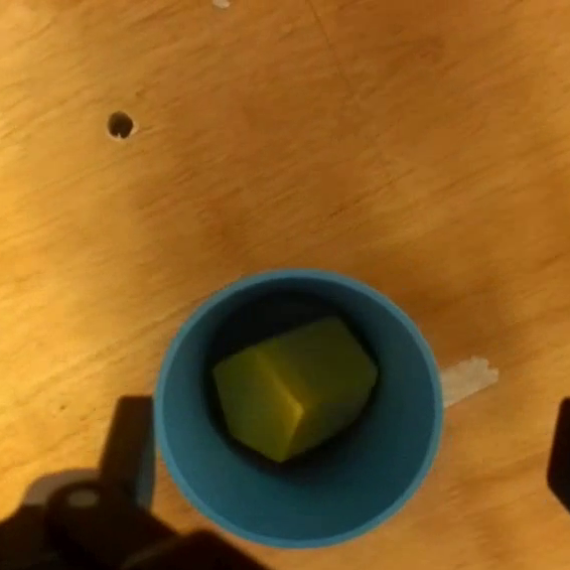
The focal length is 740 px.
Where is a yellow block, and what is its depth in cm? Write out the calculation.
Pixel: (290, 392)
Edge pixels: (276, 335), (320, 445)
Size in the image = √((320 − 276)² + (445 − 335)²) = 118 px
Physical size ≈ 4.0 cm
Distance from the camera = focal length × physical size ÷ size in the image = 740 × 4.0 ÷ 118 = 25.1 cm
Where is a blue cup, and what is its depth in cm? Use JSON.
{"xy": [308, 513], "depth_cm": 20.2}
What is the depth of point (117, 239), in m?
0.288
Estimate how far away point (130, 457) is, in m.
0.128
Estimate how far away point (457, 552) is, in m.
0.294
